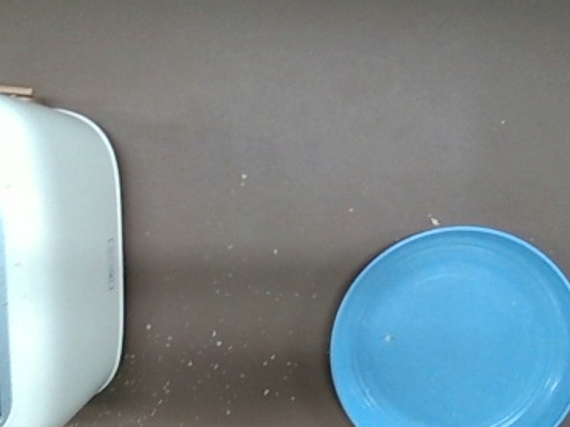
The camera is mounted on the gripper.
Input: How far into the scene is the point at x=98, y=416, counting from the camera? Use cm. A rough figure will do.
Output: 50 cm
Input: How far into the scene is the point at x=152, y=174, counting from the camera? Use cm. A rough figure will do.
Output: 49 cm
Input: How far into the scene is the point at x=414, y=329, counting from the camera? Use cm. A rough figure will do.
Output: 49 cm
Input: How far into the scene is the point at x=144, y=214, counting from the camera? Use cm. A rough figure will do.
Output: 49 cm
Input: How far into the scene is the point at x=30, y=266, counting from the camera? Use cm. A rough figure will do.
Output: 33 cm
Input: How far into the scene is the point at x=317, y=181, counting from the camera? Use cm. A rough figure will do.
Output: 49 cm
